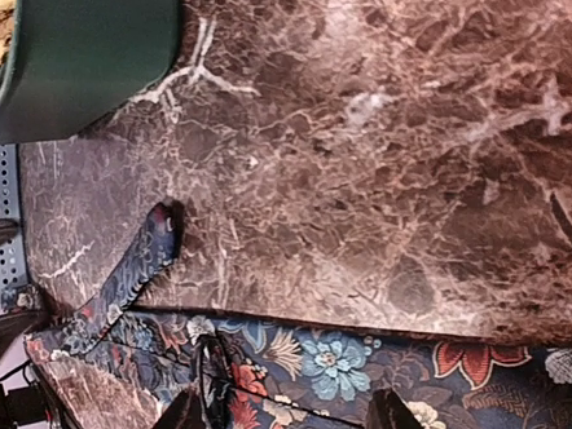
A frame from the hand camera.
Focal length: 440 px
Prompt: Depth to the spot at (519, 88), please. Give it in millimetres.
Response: ~94 mm.

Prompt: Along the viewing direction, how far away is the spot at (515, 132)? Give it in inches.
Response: ~3.8 in.

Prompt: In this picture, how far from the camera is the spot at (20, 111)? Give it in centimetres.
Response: ~21.4 cm.

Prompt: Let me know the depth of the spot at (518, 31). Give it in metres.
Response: ~0.092 m.

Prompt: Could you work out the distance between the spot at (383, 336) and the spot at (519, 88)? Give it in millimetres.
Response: ~82 mm.

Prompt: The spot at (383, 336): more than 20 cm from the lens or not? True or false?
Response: False.

